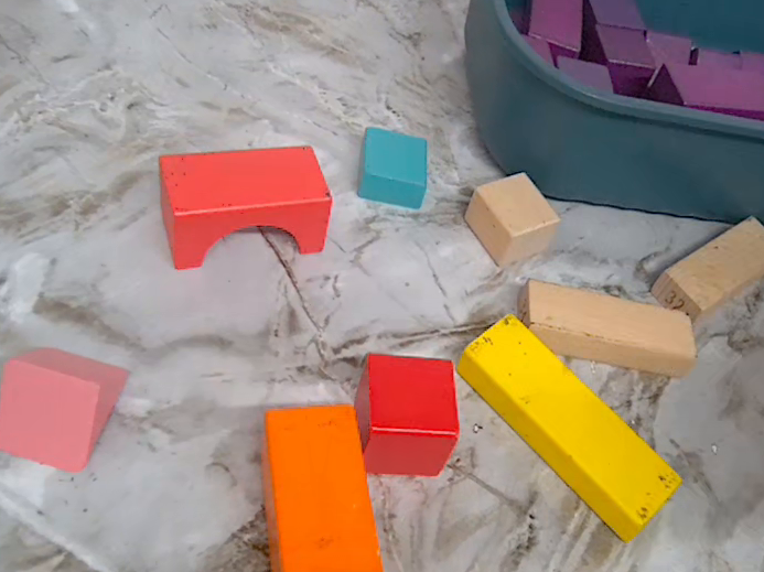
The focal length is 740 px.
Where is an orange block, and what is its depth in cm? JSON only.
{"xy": [321, 516], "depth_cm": 21.3}
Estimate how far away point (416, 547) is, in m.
0.25
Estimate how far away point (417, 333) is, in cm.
29.1
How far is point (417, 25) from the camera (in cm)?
39.5
